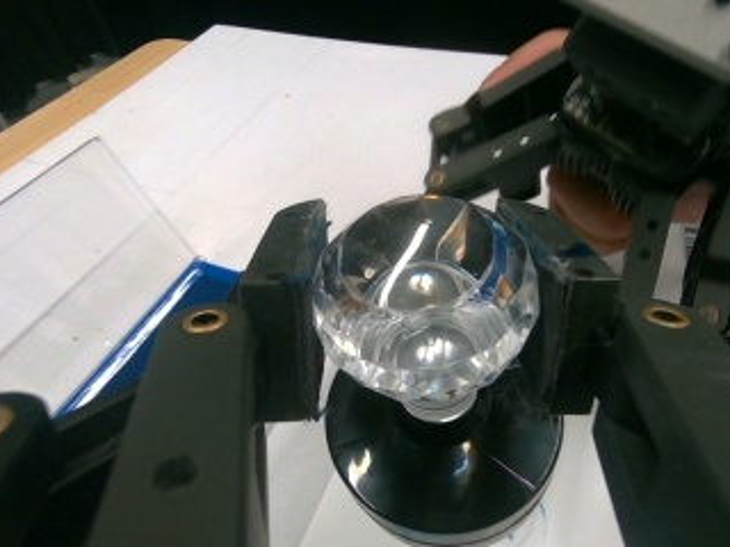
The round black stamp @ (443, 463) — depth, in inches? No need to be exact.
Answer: About 4 inches
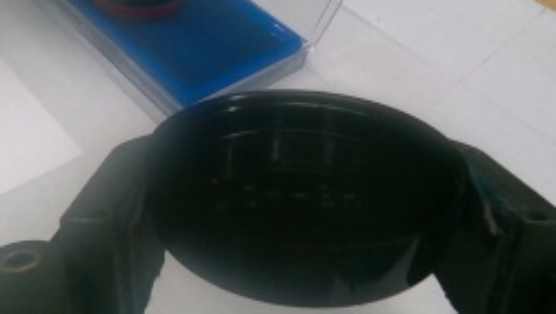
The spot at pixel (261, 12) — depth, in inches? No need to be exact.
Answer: About 11 inches
